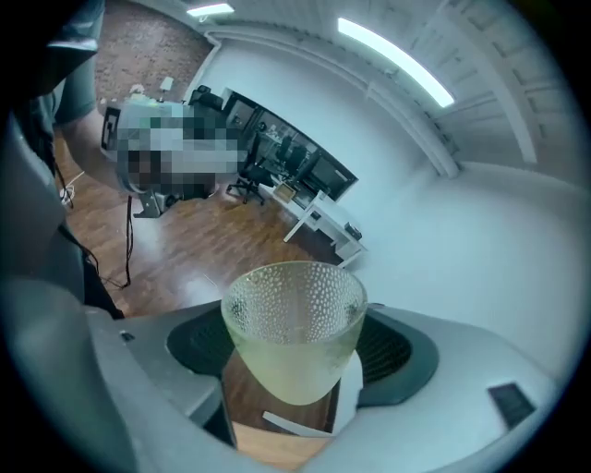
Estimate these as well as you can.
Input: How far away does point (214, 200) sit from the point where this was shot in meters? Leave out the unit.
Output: 1.59
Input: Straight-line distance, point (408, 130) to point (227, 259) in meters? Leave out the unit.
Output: 2.33
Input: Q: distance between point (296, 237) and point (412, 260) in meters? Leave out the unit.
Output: 1.43
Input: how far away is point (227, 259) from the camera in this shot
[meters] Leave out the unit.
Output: 1.20
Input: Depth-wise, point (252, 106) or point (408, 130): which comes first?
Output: point (408, 130)
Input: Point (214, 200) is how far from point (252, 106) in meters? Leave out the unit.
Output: 1.95
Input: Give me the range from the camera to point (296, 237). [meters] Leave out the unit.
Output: 2.01
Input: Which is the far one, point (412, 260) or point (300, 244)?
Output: point (300, 244)
